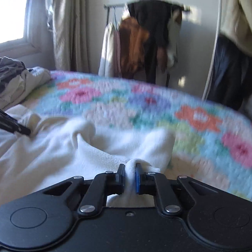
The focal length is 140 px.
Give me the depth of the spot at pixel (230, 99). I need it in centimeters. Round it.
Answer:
71 centimeters
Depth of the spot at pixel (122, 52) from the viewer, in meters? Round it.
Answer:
0.93 meters
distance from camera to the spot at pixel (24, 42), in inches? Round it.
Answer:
39 inches
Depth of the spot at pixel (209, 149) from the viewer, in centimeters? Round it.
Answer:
31 centimeters
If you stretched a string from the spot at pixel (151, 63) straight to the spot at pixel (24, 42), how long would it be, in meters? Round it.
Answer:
1.24 meters
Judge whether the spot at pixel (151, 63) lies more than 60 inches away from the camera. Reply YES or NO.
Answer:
NO
